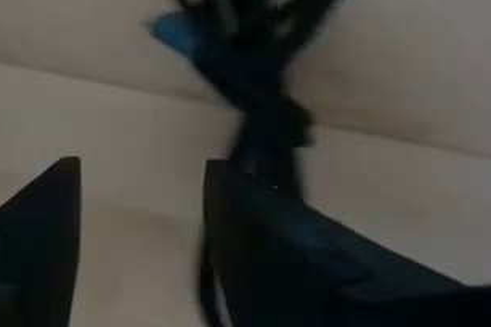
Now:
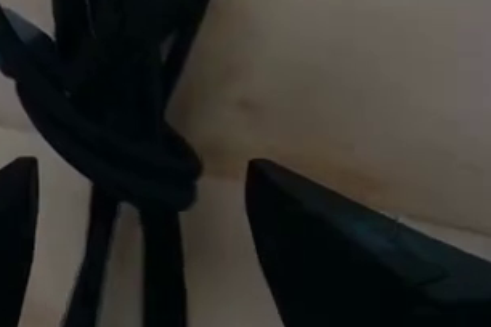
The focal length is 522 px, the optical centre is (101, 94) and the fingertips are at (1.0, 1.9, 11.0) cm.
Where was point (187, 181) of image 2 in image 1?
[300, 129]
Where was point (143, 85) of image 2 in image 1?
[281, 67]
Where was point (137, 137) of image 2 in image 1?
[274, 100]
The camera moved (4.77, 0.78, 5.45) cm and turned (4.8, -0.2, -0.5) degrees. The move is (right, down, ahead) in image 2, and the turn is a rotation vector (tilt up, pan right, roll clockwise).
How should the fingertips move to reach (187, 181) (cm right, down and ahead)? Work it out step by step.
In image 1: (300, 129)
Lens distortion: small
With the camera's turn undone = (300, 129) rotated by (-4.8, 0.2, 0.5) degrees = (303, 175)
Disparity in x = 303 - 187 = 116 px
Pixels from centre = 303 - 101 = 202 px
Depth = (focal length × move right - pixels from centre × move ahead) / disparity = (522 × 4.77 - 202 × 5.45) / 116 = (2489.94 - 1100.9) / 116 = 1389.04 / 116 = 12.0 cm
Right of the camera = (x - centre x) × depth / focal length = (187 - 101) × 12.0 / 522 = 2.0 cm
Down from the camera = (y - centre y) × depth / focal length = (181 - 94) × 12.0 / 522 = 2.0 cm
From the fingertips = (right, down, depth) - fingertips = (2.0, 2.0, 12.0) - (1.0, 1.9, 11.0) = (1.0, 0.1, 1.0) cm
Between the fingers? maybe
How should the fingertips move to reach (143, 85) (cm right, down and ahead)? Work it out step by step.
In image 1: (281, 67)
Lens distortion: small
With the camera's turn undone = (281, 67) rotated by (-4.8, 0.2, 0.5) degrees = (283, 112)
Disparity in x = 283 - 143 = 140 px
Pixels from centre = 283 - 101 = 182 px
Depth = (focal length × move right - pixels from centre × move ahead) / disparity = (522 × 4.77 - 182 × 5.45) / 140 = (2489.94 - 991.9) / 140 = 1498.04 / 140 = 10.7 cm
Right of the camera = (x - centre x) × depth / focal length = (143 - 101) × 10.7 / 522 = 0.9 cm
Down from the camera = (y - centre y) × depth / focal length = (85 - 94) × 10.7 / 522 = -0.2 cm
From the fingertips = (right, down, depth) - fingertips = (0.9, -0.2, 10.7) - (1.0, 1.9, 11.0) = (-0.1, -2.1, -0.3) cm
Between the fingers? no
